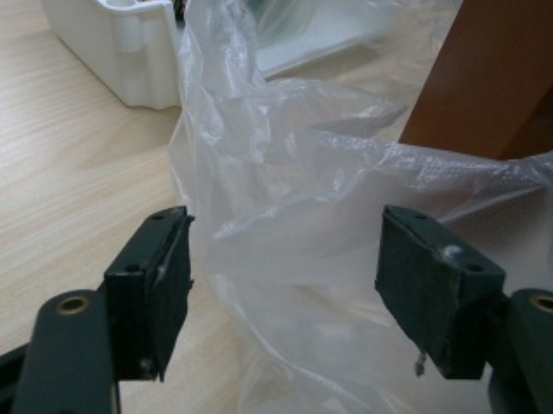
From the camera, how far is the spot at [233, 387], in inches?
around 6.1 in
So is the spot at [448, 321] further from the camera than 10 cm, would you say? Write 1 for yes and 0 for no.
0
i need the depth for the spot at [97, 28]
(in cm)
around 21.9 cm
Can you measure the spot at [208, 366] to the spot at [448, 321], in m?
around 0.115 m
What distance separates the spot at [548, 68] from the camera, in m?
around 0.106 m
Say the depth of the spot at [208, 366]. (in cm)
around 15.8 cm
